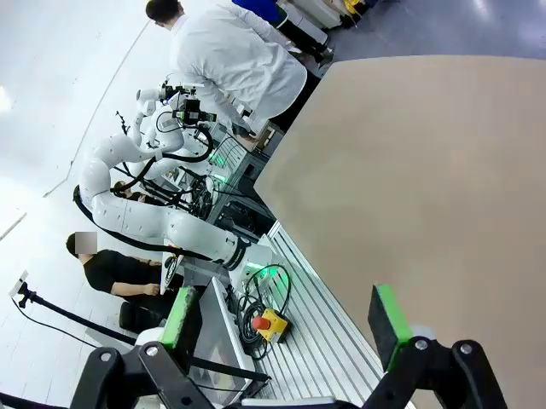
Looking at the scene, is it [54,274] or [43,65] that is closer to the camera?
[54,274]

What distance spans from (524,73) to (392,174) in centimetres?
35.0

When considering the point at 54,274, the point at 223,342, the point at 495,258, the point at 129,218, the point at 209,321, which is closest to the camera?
the point at 495,258

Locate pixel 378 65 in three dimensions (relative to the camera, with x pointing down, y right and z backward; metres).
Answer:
(-0.440, 0.315, -0.828)

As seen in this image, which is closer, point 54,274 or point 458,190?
point 458,190

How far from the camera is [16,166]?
9.654 ft

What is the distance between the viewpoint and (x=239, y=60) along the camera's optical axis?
1.357 metres

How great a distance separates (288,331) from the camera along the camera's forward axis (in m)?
0.874

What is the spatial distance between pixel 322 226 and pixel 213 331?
0.692 m

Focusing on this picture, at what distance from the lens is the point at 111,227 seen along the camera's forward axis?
84.8cm

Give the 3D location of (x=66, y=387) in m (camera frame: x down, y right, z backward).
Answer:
(1.225, -1.437, -1.521)

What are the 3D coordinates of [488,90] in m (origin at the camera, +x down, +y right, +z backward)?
(-0.227, 0.407, -0.454)

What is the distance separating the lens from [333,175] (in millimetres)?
781

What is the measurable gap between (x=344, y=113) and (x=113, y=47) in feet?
10.791

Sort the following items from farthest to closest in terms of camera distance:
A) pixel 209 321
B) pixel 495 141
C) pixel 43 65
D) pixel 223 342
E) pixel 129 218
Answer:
pixel 43 65 > pixel 209 321 > pixel 223 342 > pixel 129 218 > pixel 495 141

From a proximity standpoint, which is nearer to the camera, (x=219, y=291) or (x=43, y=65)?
(x=219, y=291)

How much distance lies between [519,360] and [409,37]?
9.488 feet

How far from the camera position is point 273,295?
1017 mm

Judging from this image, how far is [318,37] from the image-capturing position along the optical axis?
3.533m

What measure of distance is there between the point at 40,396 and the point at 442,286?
2284mm

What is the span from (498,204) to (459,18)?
242.1 cm

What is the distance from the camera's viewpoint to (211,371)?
3.066ft

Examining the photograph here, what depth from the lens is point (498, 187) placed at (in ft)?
1.252
